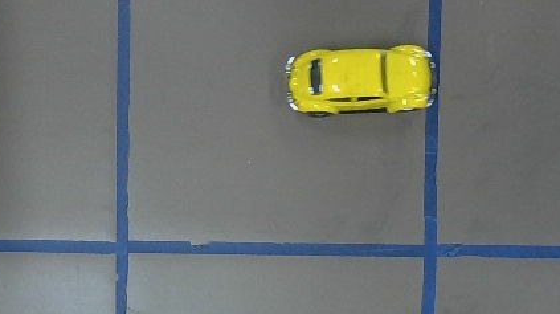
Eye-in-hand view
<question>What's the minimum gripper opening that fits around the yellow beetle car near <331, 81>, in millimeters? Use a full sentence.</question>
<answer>The width of the yellow beetle car near <331, 81> is 46mm.</answer>
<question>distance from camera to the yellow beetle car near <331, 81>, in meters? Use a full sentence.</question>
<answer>The estimated depth of the yellow beetle car near <331, 81> from the camera is 0.458m.</answer>
